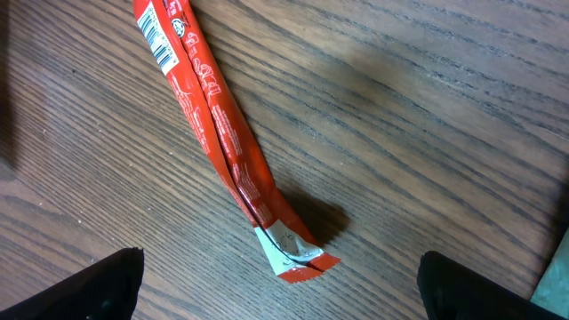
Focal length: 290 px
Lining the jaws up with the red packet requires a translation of 2.0 inches to the left and 2.9 inches up.
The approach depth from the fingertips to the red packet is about 2.7 inches.
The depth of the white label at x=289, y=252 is 4.7 inches.
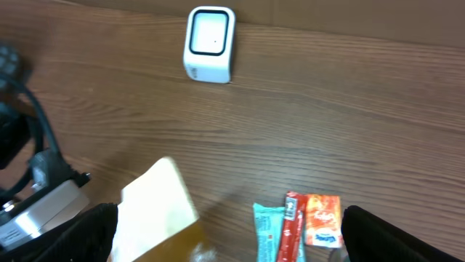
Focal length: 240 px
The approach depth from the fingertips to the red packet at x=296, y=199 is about 8.5 inches.
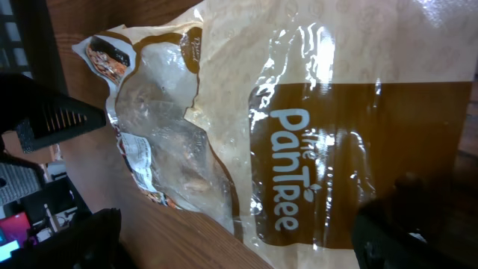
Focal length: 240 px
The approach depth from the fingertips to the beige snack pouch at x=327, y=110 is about 0.4 inches.
